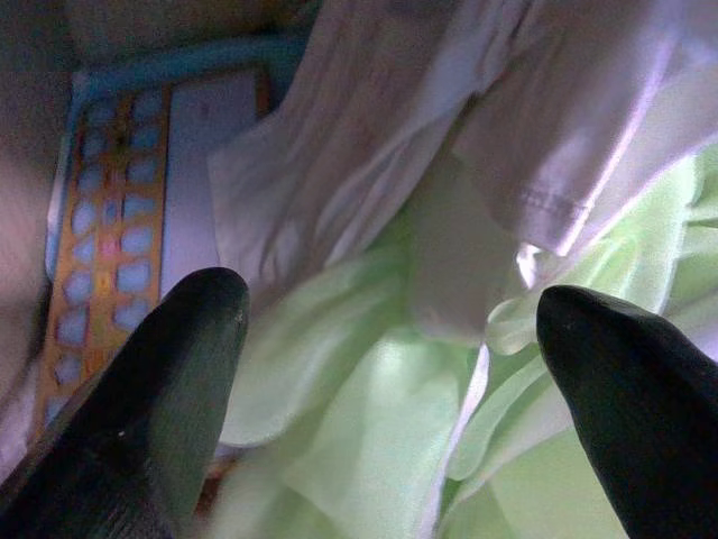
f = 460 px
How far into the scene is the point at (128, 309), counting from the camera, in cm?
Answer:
37.9
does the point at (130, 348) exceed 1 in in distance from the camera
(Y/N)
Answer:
Y.
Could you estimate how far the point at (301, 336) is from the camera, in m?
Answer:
0.238
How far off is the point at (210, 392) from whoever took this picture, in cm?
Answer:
7.9
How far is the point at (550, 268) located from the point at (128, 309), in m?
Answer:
0.350
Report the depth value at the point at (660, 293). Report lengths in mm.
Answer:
145
